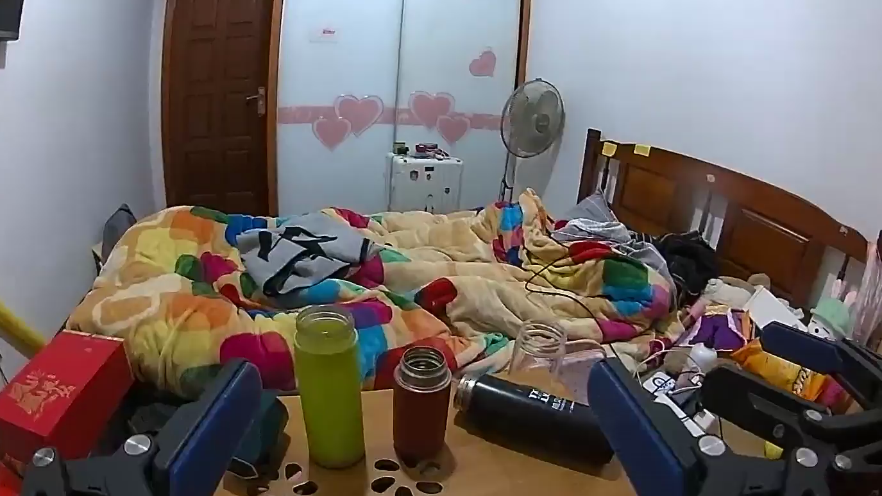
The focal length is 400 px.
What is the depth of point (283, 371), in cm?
63.8
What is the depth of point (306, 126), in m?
2.147
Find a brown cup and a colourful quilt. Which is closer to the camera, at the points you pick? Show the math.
Brown cup: pixel (423, 374), depth ~ 37.6 cm
Colourful quilt: pixel (455, 284), depth ~ 87.0 cm
Comparison: 37.6 < 87.0
Closer to the camera: brown cup
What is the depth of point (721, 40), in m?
0.971
